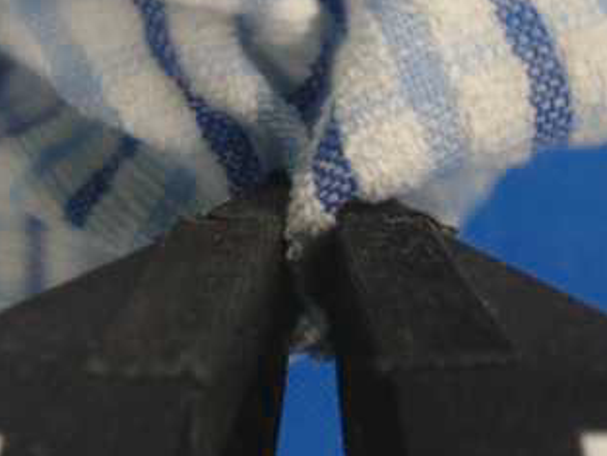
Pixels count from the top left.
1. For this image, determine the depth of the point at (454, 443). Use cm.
7.6 cm.
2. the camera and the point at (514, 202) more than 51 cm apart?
Nope.
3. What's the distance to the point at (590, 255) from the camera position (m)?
0.232 m.
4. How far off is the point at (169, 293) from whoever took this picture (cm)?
9.8 cm.
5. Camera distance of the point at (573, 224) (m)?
0.232 m.
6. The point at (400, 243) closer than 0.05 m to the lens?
Nope.
